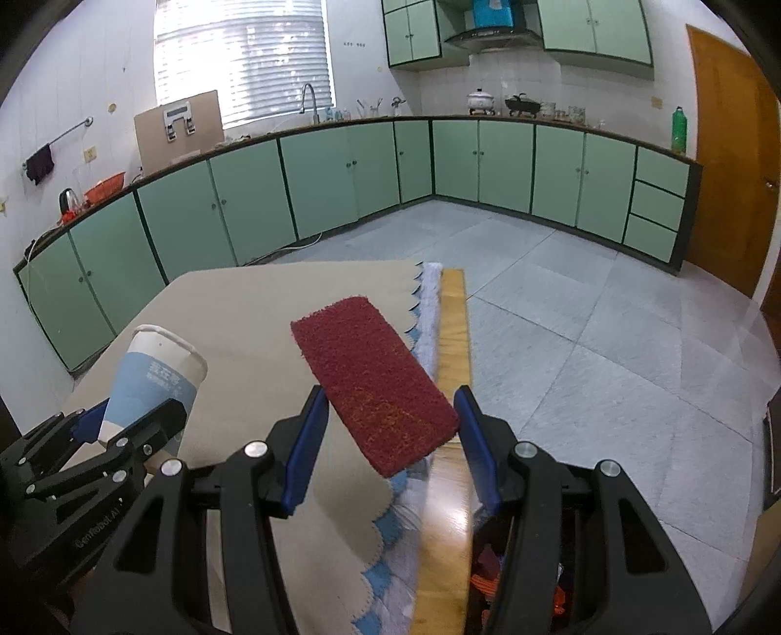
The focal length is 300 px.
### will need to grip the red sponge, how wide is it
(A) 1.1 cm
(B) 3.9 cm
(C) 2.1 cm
B

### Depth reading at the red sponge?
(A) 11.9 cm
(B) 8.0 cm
A

